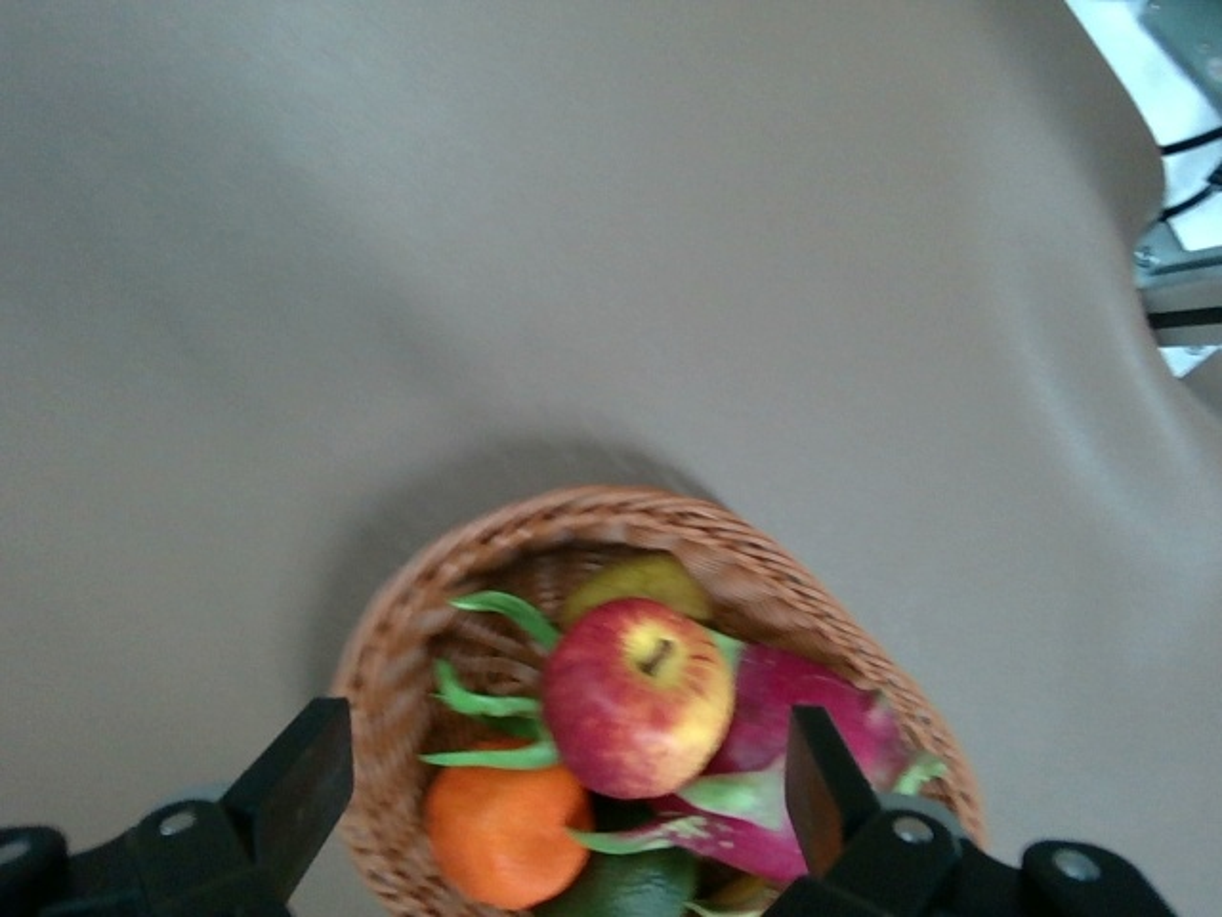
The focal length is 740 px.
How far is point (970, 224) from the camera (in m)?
0.382
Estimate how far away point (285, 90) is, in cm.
33.6
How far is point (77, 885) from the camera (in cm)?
10.0
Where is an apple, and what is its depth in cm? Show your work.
Location: (638, 682)
Edge pixels: (569, 765), (704, 630)
Size in the image = sqrt((704 - 569)**2 + (765 - 630)**2) = 191 px
True size ~ 6.9 cm
Distance from the camera = focal length * true size / size in the image = 740 * 6.9 / 191 = 26.7 cm
